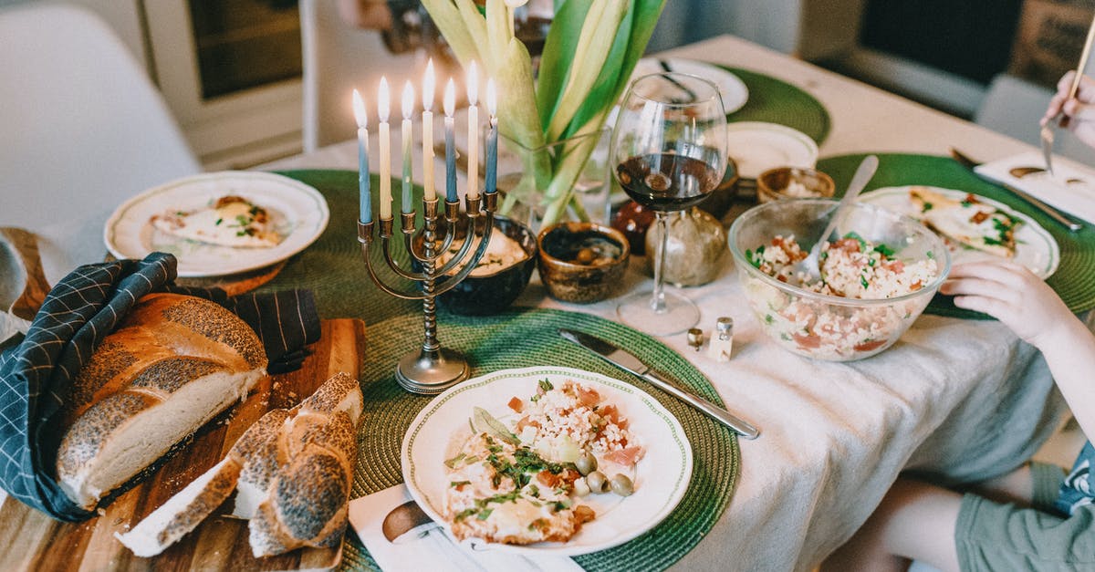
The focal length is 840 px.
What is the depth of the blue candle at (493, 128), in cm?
98.9
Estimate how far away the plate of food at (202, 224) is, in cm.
138.9
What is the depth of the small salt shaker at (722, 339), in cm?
115.6
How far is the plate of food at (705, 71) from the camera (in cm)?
203.1
